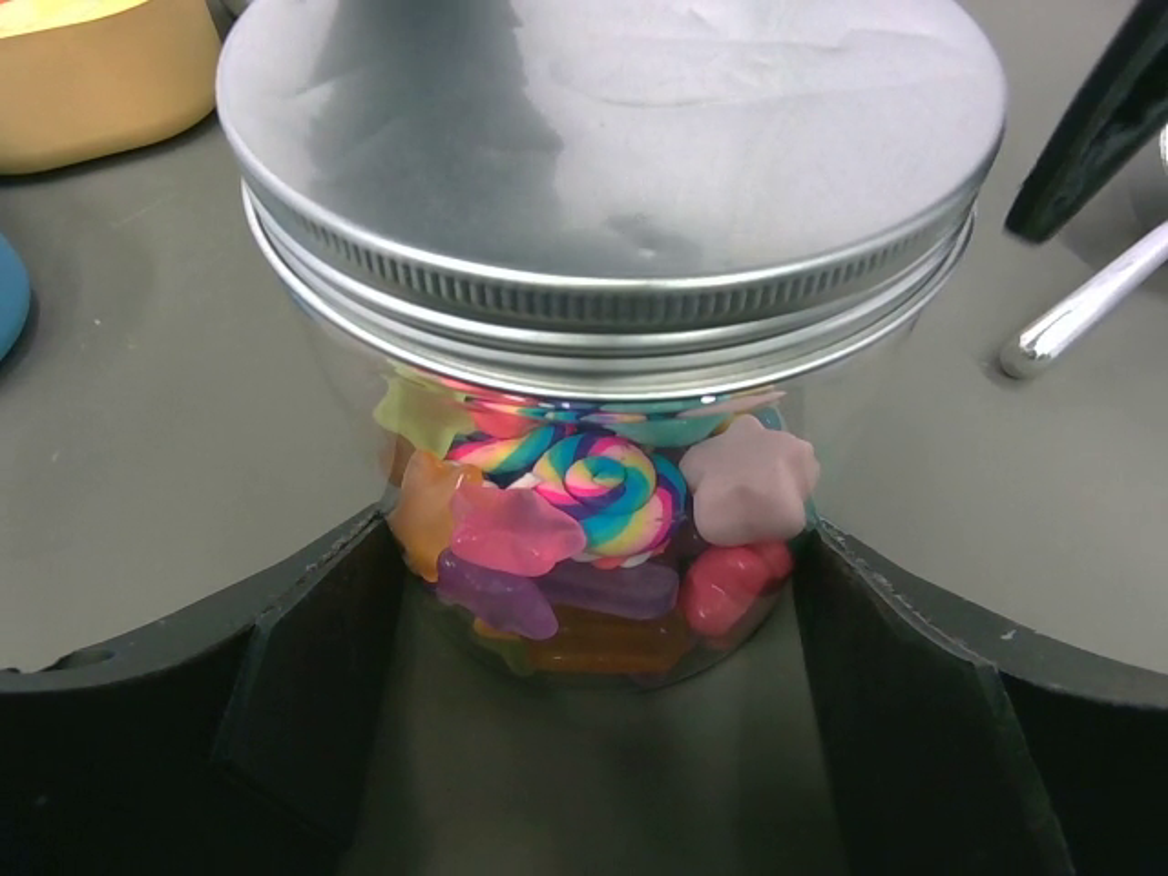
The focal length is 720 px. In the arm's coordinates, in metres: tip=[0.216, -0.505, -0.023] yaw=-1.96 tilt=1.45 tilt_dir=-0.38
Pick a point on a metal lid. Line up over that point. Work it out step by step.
Metal lid: at (557, 183)
Where the gripper would land: (597, 530)
Gap right in the image ≈ -0.002 m
Gap up in the image ≈ -0.006 m, ignoring height (the point only appears above the landing spot because of the viewpoint)
Image right, in the arm's axes = (cos(yaw), sin(yaw)) = (cos(-1.96), sin(-1.96)) = (-0.379, -0.925)
Image up, in the arm's axes = (-sin(yaw), cos(yaw)) = (0.925, -0.379)
Move = gap right * image right + gap up * image up = -0.002 * (-0.379, -0.925) + (-0.006) * (0.925, -0.379) = (-0.005, 0.004) m
Target = tip + move = (0.216, -0.505) + (-0.005, 0.004) = (0.211, -0.501) m
Distance to move = sqrt((-0.005)^2 + 0.004^2) = 0.006 m
Lined up before moving (within 0.02 m)? 0.006 < 0.02, so yes
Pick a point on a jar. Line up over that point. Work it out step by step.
Jar: at (606, 254)
Where the gripper would land: (597, 530)
Gap right in the image ≈ 0.003 m
Gap up in the image ≈ -0.016 m, ignoring height (the point only appears above the landing spot because of the viewpoint)
Image right, in the arm's axes = (cos(yaw), sin(yaw)) = (cos(-1.96), sin(-1.96)) = (-0.379, -0.925)
Image up, in the arm's axes = (-sin(yaw), cos(yaw)) = (0.925, -0.379)
Move = gap right * image right + gap up * image up = 0.003 * (-0.379, -0.925) + (-0.016) * (0.925, -0.379) = (-0.016, 0.003) m
Target = tip + move = (0.216, -0.505) + (-0.016, 0.003) = (0.200, -0.502) m
Distance to move = sqrt((-0.016)^2 + 0.003^2) = 0.016 m
Lined up before moving (within 0.02 m)? 0.016 < 0.02, so yes
